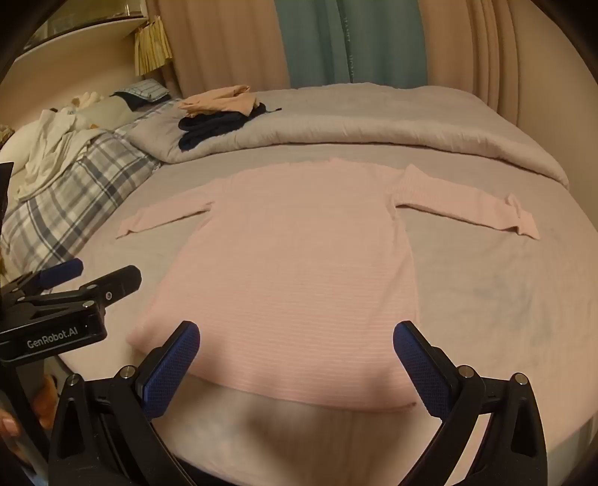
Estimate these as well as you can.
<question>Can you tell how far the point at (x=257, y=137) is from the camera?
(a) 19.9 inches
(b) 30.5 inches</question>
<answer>a</answer>
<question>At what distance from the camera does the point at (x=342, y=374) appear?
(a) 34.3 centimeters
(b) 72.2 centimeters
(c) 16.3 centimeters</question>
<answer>c</answer>
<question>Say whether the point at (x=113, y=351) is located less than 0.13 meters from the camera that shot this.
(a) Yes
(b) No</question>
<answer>b</answer>
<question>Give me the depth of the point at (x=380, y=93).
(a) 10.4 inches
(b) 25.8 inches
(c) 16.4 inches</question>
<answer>b</answer>
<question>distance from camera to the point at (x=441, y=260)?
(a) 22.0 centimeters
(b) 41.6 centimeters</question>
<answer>a</answer>
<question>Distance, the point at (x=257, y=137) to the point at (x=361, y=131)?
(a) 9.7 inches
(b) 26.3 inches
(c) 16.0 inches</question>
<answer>a</answer>
